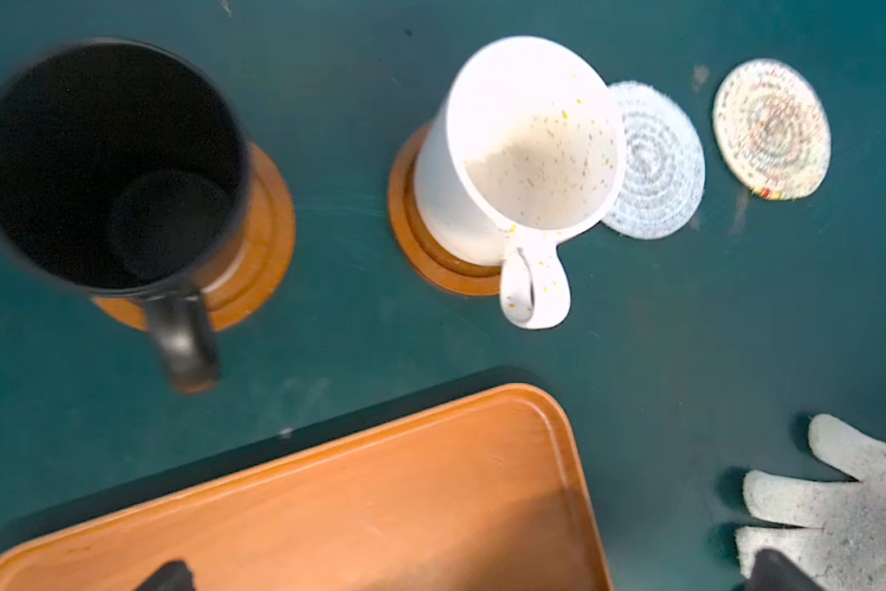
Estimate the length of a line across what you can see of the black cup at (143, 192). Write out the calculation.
Actual size ~ 13.9 cm
Edges: (9, 81), (267, 295)
Apparent size = sqrt((267 - 9)**2 + (295 - 81)**2) = 335 px
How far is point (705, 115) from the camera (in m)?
0.413
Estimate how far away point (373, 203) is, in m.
0.329
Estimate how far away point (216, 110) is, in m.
0.220
